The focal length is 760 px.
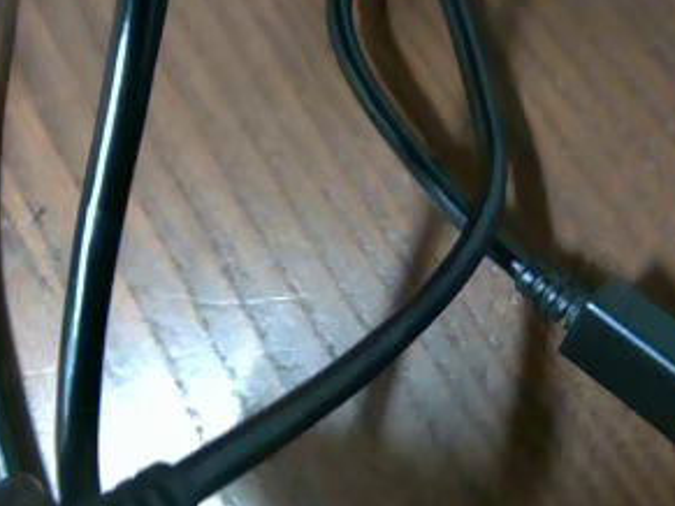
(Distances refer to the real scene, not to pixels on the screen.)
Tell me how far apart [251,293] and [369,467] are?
3.6 cm

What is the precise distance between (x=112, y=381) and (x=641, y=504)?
0.299ft

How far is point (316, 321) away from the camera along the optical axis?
128 mm

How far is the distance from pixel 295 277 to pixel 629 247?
0.181 ft

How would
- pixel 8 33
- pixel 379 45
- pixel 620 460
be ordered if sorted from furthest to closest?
pixel 8 33 → pixel 379 45 → pixel 620 460

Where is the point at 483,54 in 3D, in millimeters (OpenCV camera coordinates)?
(24, -33, 123)

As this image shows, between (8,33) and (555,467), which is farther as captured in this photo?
(8,33)

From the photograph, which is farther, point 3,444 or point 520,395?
point 3,444

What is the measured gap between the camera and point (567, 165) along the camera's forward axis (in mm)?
120

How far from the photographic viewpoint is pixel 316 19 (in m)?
0.14

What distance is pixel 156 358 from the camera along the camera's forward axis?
13.5cm

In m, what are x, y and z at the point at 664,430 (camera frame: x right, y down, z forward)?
(0.048, 0.026, 0.105)

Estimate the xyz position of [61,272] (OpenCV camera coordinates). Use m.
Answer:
(-0.050, 0.004, 0.142)

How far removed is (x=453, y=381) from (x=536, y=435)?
0.051 feet

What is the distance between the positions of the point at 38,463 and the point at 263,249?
0.06 metres

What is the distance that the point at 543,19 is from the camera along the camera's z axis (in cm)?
12.5

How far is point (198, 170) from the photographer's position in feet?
0.45

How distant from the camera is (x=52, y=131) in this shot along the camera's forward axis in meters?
0.15

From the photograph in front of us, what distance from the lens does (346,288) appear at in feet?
0.42

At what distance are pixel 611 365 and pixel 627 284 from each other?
0.040ft

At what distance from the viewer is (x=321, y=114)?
133 millimetres

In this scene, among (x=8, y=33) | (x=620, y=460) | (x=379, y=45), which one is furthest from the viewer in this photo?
(x=8, y=33)

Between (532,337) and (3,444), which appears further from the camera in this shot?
(3,444)
